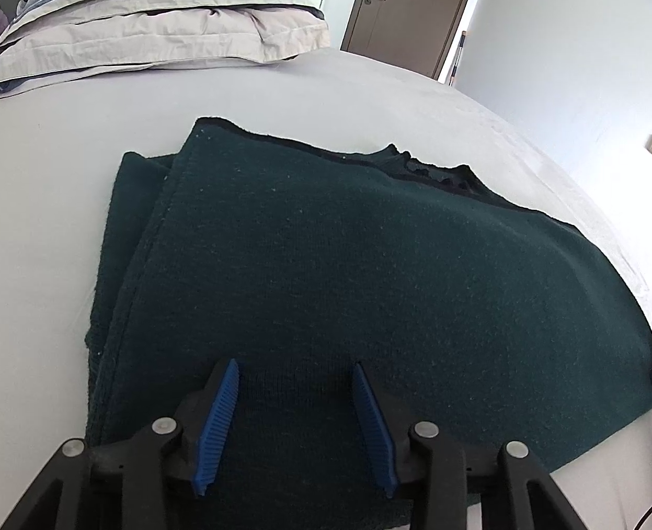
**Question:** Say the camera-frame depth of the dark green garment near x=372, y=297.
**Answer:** roughly 148 millimeters

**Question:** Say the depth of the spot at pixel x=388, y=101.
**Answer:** roughly 520 millimeters

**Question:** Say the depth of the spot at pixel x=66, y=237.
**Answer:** roughly 138 millimeters

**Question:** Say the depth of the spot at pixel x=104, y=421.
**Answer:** roughly 81 millimeters

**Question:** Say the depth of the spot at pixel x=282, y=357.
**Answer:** roughly 119 millimeters

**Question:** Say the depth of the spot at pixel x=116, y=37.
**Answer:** roughly 349 millimeters

